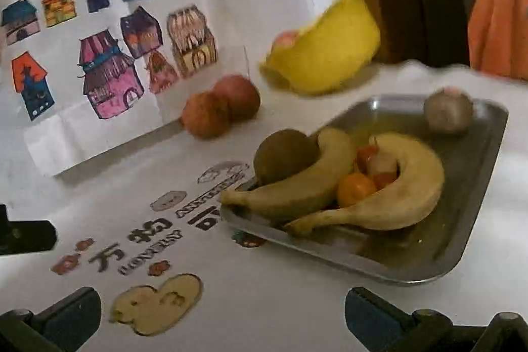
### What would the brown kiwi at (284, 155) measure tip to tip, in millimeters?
~62 mm

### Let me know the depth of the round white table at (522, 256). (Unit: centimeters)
~19.4 cm

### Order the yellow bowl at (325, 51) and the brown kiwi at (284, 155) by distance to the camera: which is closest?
The brown kiwi

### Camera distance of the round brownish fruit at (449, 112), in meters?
~0.330 m

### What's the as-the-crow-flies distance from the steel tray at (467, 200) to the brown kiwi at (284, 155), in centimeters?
~15.5 cm

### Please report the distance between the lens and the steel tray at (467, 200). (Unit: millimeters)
~244 mm

